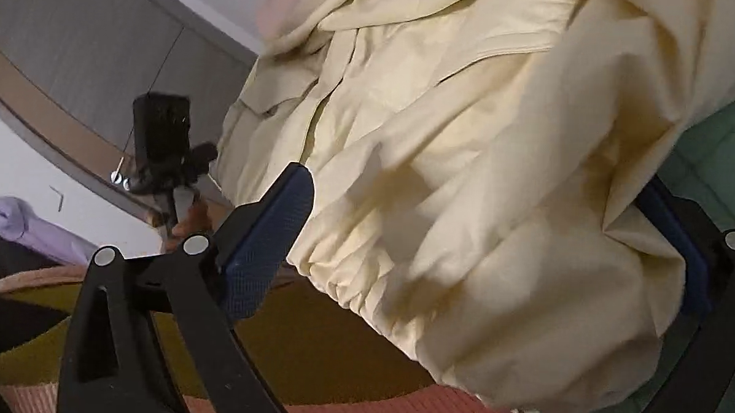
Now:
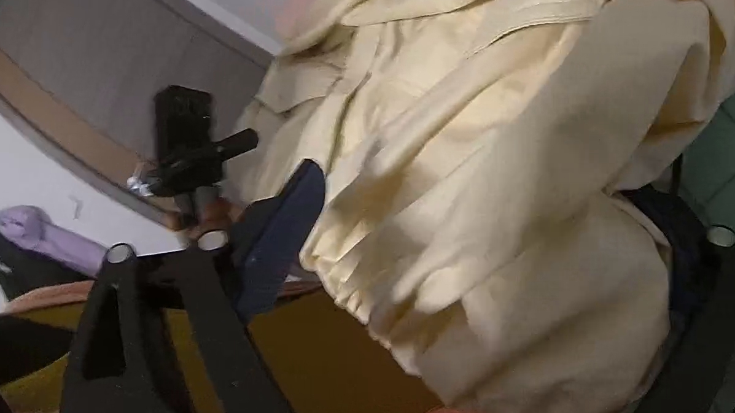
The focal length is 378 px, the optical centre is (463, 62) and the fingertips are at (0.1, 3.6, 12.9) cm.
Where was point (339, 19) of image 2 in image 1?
[318, 23]
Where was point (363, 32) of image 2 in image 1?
[339, 37]
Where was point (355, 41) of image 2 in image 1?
[331, 46]
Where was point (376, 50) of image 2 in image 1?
[350, 55]
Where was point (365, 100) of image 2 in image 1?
[336, 103]
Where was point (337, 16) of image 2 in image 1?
[316, 21]
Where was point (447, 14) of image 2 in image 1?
[414, 23]
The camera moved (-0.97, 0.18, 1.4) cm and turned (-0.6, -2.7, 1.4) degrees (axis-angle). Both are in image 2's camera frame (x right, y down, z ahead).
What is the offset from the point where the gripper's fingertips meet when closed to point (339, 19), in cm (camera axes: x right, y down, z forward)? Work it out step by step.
Match in image 1: (318, 23)
Lens distortion: small
Corrected for the turn = (318, 23) rotated by (0.6, 2.7, -1.4) degrees = (337, 23)
Parallax in y = 23 - 19 = 4 px, too small to triangulate
Depth ≈ 30.5 cm
Right of the camera ≈ -10.4 cm
Down from the camera ≈ -3.6 cm
From the fingertips = (right, down, depth) - fingertips = (-10.4, -3.6, 30.5) - (0.1, 3.6, 12.9) = (-10.5, -7.2, 17.6) cm
Is that point where the fingertips would close? no
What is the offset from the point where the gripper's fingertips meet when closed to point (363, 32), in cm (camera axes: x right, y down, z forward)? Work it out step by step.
Match in image 1: (339, 37)
Lens distortion: small
Corrected for the turn = (339, 37) rotated by (0.6, 2.7, -1.4) degrees = (358, 36)
Parallax in x = 358 - 363 = -5 px, too small to triangulate
Depth ≈ 28.9 cm
Right of the camera ≈ -7.8 cm
Down from the camera ≈ -2.4 cm
From the fingertips = (right, down, depth) - fingertips = (-7.8, -2.4, 28.9) - (0.1, 3.6, 12.9) = (-7.9, -6.0, 16.0) cm
Is that point where the fingertips would close? no
